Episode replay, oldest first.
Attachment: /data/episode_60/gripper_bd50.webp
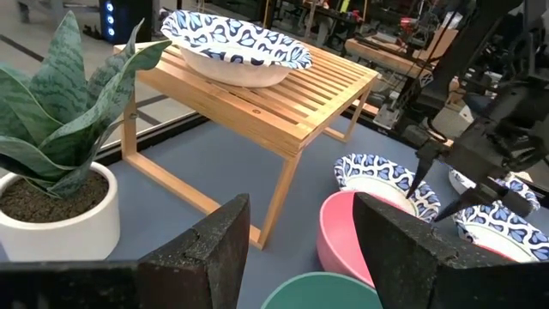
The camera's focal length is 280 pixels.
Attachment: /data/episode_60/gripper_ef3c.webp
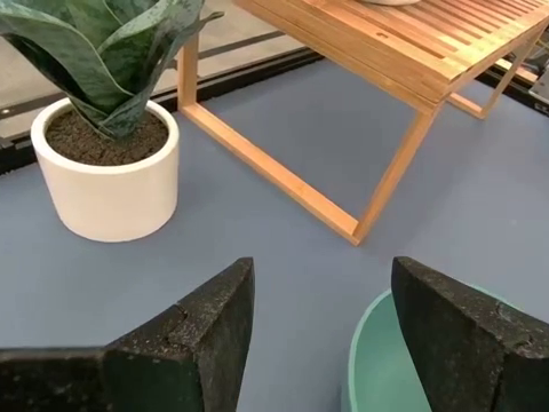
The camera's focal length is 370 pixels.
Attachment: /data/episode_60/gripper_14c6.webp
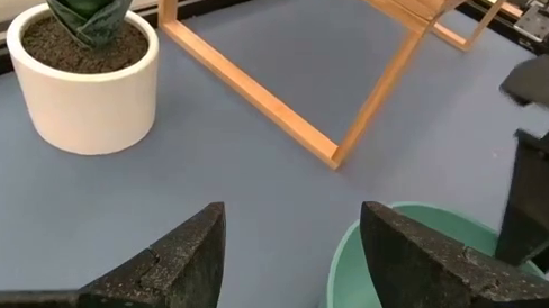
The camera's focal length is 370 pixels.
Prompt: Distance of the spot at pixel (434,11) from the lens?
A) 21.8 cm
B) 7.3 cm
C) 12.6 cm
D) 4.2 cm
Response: A) 21.8 cm

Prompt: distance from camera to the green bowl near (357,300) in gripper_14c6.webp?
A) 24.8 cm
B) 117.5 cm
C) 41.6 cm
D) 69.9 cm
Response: A) 24.8 cm

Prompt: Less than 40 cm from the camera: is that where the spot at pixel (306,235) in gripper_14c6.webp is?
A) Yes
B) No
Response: A) Yes

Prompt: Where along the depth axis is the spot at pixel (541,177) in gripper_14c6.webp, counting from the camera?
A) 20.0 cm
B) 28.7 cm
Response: A) 20.0 cm

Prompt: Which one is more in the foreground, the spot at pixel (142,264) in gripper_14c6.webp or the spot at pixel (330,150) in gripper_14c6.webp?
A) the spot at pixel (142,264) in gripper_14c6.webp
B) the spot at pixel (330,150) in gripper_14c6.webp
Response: A) the spot at pixel (142,264) in gripper_14c6.webp

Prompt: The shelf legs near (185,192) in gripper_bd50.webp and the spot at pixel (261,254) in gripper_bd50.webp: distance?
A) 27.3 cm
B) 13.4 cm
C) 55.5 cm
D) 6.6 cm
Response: B) 13.4 cm

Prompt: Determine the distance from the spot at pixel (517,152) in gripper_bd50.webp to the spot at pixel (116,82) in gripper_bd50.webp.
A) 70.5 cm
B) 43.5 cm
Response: B) 43.5 cm

